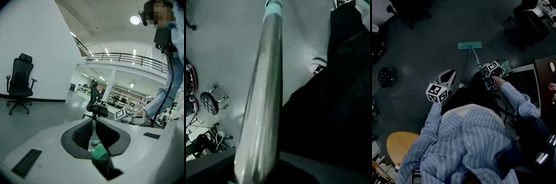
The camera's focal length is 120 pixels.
Pixel 298,82 has a depth from the camera of 92.6cm.
Seen from the camera, pixel 288,42 lies at a depth of 80.5cm.
Between pixel 219,142 and pixel 304,24, the greater distance from the camera belongs to pixel 219,142.
Between pixel 236,49 and pixel 325,31, the greater distance from the camera belongs to pixel 236,49.
From where the picture was taken, pixel 216,130 is about 219.4cm away.
